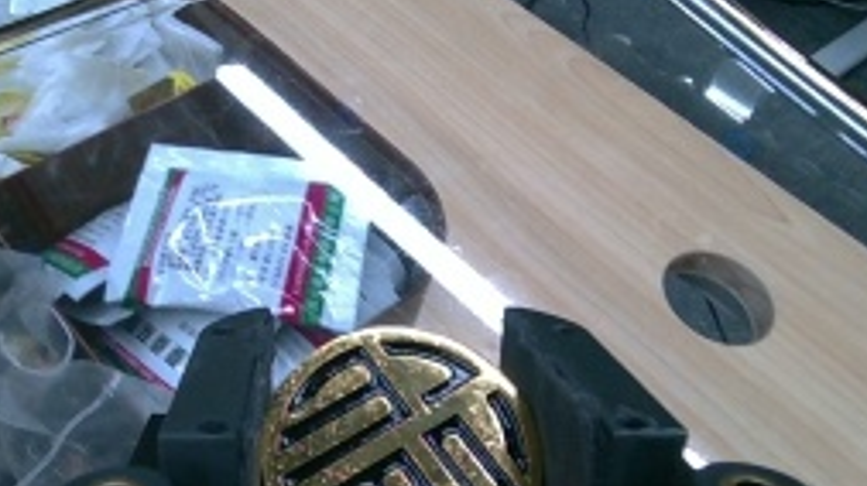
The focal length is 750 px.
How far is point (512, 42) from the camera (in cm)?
41.1
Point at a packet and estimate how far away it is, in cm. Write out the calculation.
Pixel: (241, 237)
Opposite edges: (129, 221), (363, 251)
Size in pixels = √((363 - 129)² + (251 - 221)²) = 236 px
Physical size ≈ 8.1 cm
Distance from the camera = focal length · physical size / size in pixels = 750 · 8.1 / 236 = 25.7 cm
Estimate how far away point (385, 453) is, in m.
0.089
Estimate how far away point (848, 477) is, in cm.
28.7
